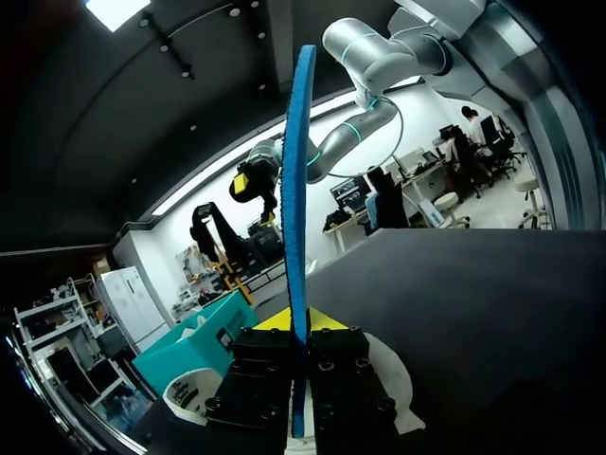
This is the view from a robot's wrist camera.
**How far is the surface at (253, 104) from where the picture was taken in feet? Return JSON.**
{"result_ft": 9}

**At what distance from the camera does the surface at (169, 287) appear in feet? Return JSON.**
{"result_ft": 10}

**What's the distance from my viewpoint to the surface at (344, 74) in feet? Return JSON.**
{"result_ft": 9}

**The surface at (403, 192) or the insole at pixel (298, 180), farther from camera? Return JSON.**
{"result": "surface at (403, 192)"}

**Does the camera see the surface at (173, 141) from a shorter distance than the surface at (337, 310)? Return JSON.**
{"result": false}

